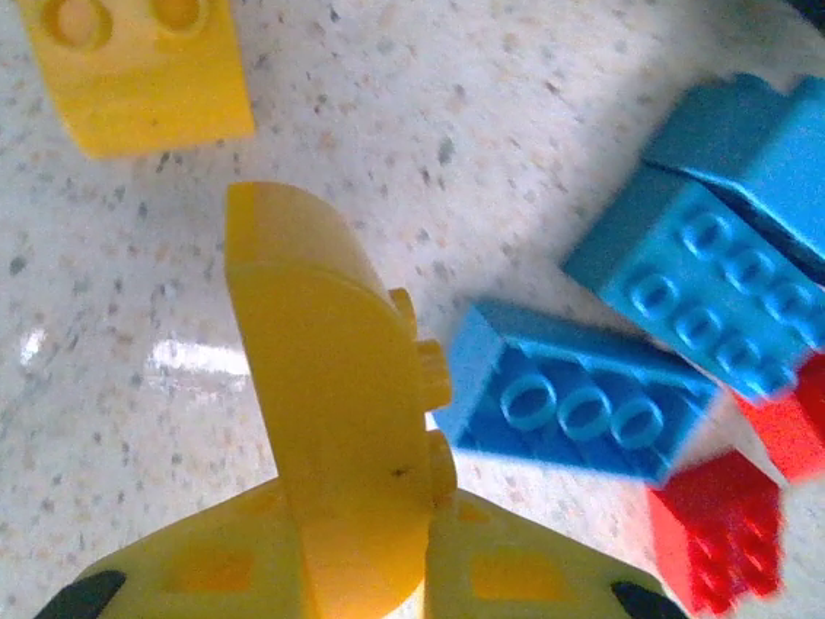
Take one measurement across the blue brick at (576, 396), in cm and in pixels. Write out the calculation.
Actual size ~ 3.5 cm
Edge pixels: (558, 464), (595, 329)
Size in the image = sqrt((595 - 558)**2 + (464 - 329)**2) = 140 px
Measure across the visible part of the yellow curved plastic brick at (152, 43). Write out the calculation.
Actual size ~ 3.1 cm
Edge pixels: (39, 63), (233, 29)
Size in the image = sqrt((233 - 39)**2 + (63 - 29)**2) = 197 px
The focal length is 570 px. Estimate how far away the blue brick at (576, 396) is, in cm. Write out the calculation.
Depth = focal length * actual size / size in the image = 570 * 3.5 / 140 = 14.2 cm
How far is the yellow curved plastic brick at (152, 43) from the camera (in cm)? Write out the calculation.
Depth = focal length * actual size / size in the image = 570 * 3.1 / 197 = 9.0 cm
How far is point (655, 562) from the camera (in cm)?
20.3
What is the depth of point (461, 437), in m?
0.132
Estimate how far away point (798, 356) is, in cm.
14.2
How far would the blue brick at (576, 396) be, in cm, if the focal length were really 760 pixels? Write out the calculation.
Depth = focal length * actual size / size in the image = 760 * 3.5 / 140 = 19.0 cm
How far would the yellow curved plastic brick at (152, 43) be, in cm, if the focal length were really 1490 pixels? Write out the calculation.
Depth = focal length * actual size / size in the image = 1490 * 3.1 / 197 = 23.4 cm
